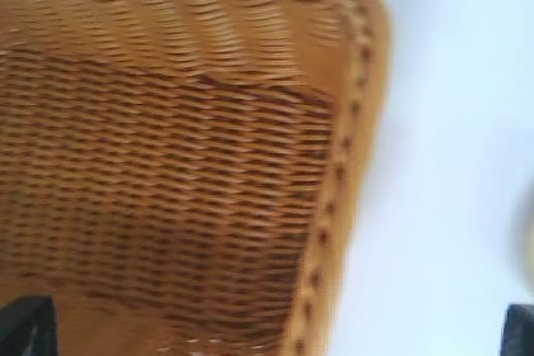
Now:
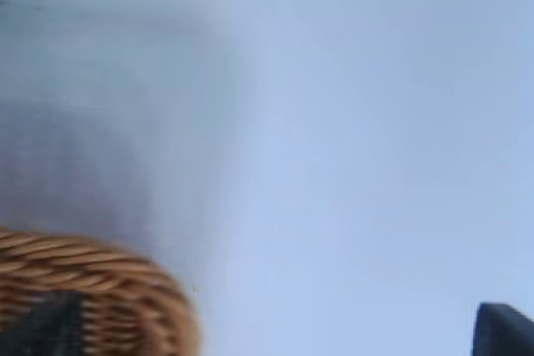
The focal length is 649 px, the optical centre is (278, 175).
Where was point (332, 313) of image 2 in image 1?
[531, 112]
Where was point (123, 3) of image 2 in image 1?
out of view
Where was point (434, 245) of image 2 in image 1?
out of view
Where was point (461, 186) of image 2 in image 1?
out of view
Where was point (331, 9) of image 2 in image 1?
out of view
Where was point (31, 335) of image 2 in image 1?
on the gripper
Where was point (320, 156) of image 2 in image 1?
out of view
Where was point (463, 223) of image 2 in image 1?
out of view
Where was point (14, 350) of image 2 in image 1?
on the gripper
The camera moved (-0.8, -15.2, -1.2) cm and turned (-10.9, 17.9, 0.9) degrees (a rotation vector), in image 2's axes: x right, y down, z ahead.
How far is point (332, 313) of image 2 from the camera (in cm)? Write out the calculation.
Same point in image 1: (531, 112)
Lens distortion: small
Corrected for the turn = (531, 112) rotated by (10.9, -17.9, -0.9) degrees = (319, -11)
Disparity in y = -11 - 313 = -324 px
Pixels from centre = -11 - 175 = -186 px
Depth = (focal length * move down - pixels from centre * move ahead) / disparity = (649 * (-15.2) - (-186) * (-1.2)) / (-324) = (-9864.8 - 223.2) / (-324) = -10088 / (-324) = 31.1 cm
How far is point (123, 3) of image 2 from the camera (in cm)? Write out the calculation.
Same point in image 1: out of view, so can't triangulate
Depth ~ 30.2 cm
